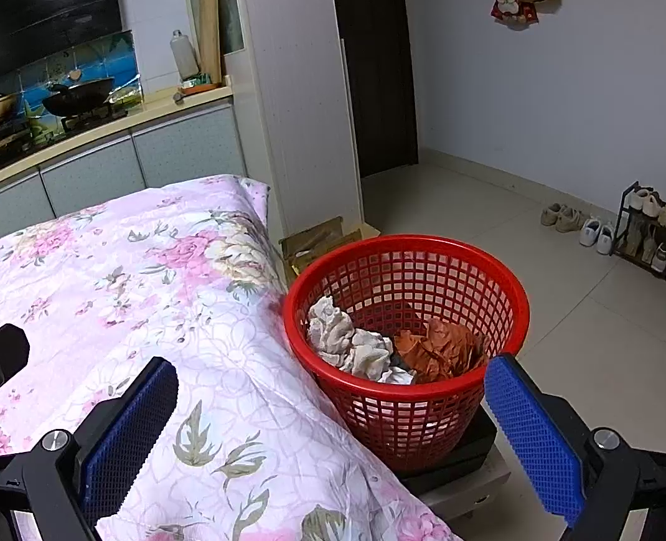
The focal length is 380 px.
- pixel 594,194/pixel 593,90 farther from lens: pixel 594,194
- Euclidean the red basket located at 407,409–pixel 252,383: 0.11 meters
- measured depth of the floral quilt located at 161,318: 0.30 meters
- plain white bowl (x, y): not visible
